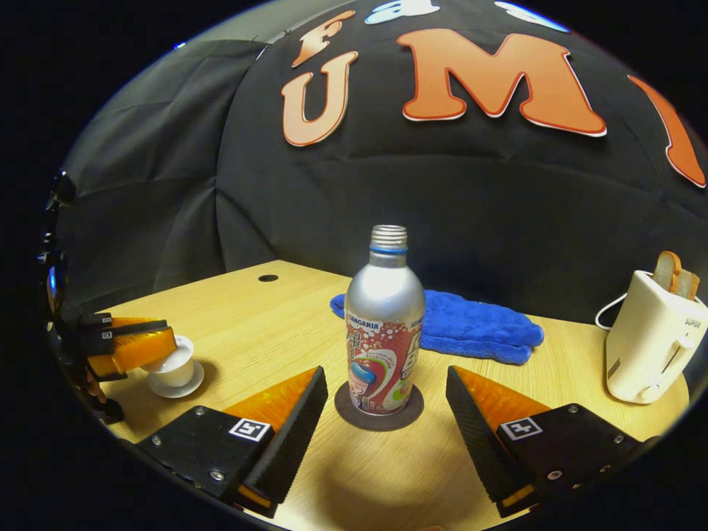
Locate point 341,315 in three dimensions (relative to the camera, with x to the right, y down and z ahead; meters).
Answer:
(-0.023, 0.094, 0.384)

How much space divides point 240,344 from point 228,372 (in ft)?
0.222

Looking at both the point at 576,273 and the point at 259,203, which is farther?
the point at 259,203

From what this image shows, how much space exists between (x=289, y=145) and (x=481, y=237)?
54.3 centimetres

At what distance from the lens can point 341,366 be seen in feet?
0.861

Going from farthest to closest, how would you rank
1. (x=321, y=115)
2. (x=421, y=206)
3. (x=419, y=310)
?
(x=321, y=115), (x=421, y=206), (x=419, y=310)

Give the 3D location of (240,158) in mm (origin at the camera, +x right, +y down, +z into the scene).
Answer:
(-397, -410, 658)

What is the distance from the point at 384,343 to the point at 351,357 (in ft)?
0.124

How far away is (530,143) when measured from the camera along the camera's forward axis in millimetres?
228

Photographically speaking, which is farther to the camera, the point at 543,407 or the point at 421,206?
the point at 421,206

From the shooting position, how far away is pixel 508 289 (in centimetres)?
34.9

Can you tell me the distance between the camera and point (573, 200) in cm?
22.0

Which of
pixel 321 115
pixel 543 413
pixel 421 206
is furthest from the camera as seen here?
pixel 321 115

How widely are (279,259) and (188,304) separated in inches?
14.25

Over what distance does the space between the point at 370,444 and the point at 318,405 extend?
0.096m

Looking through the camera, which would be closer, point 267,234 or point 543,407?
point 543,407

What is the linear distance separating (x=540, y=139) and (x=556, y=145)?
28 millimetres

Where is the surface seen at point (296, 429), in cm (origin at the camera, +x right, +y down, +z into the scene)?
(-2.9, 8.2, 7.9)

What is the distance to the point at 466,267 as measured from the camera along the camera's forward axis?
1.260 ft

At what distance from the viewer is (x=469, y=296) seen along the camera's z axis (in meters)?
0.400

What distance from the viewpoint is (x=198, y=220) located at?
69.9 centimetres

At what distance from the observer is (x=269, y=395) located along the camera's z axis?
0.101m

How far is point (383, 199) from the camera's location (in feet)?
1.441
